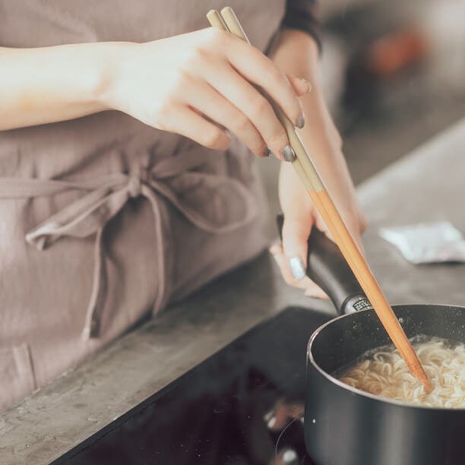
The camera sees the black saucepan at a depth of 71 centimetres.
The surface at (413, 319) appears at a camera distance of 84 centimetres.
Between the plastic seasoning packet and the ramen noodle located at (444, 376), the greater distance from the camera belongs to the plastic seasoning packet.
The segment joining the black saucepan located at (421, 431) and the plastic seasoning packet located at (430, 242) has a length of 43 centimetres.
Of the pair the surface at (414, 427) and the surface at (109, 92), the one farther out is the surface at (109, 92).
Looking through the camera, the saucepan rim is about 71 centimetres away.
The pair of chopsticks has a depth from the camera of 81 centimetres.
